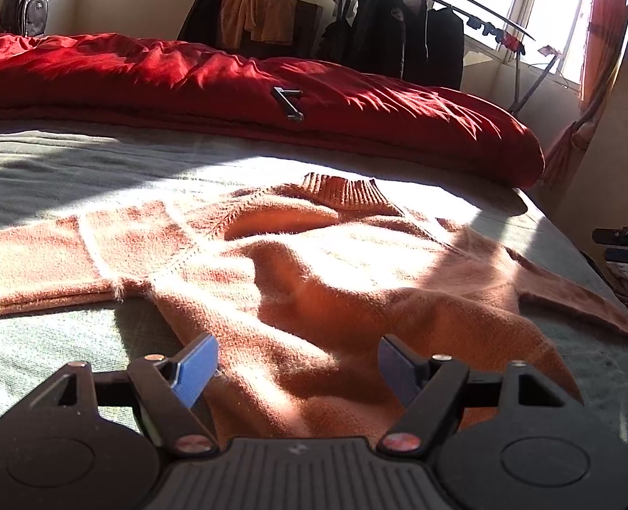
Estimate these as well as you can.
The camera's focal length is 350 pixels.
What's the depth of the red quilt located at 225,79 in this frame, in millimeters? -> Approximately 666 millimeters.
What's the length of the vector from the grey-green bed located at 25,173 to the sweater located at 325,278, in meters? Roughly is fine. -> I'd say 0.46 meters.
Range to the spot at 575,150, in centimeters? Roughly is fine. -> Depth: 159 centimeters.
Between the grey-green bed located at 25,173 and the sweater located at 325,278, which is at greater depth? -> I'd go with the grey-green bed.
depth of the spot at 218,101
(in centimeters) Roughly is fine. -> Close to 65 centimeters.
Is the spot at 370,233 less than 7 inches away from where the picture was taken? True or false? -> false
